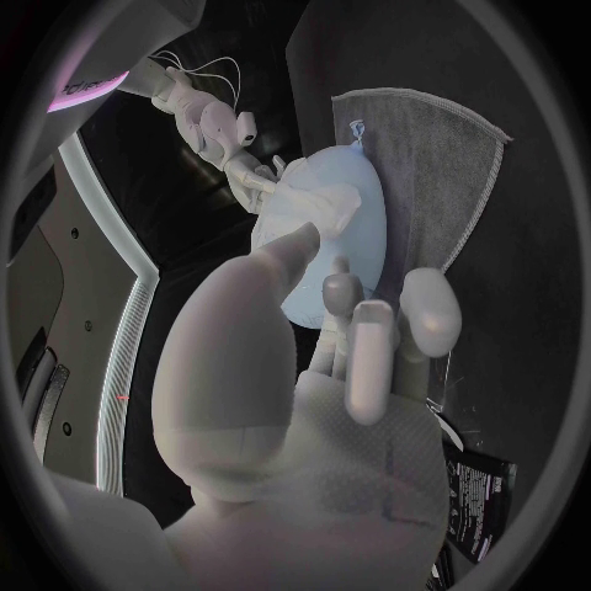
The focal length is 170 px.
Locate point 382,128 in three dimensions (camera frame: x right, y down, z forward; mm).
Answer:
(100, -159, 146)

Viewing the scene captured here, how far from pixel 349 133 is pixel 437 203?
0.18m

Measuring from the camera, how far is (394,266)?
207 millimetres

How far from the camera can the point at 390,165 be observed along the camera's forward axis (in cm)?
15.7

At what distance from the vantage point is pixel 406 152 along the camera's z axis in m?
0.12

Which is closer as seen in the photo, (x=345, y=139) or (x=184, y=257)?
(x=345, y=139)

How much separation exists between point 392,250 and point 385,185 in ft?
0.23

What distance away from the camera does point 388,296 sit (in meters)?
0.23

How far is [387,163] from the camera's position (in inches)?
6.35

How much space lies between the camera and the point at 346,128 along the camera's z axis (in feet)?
0.72

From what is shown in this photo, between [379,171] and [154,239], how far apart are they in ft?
5.15

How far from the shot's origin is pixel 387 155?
156mm

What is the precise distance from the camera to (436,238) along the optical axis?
0.409ft

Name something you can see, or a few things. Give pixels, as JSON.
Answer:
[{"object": "mask", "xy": [318, 213]}]

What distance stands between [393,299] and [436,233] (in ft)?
0.36

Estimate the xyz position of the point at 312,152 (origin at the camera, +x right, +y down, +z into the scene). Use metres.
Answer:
(0.046, -0.370, 0.461)
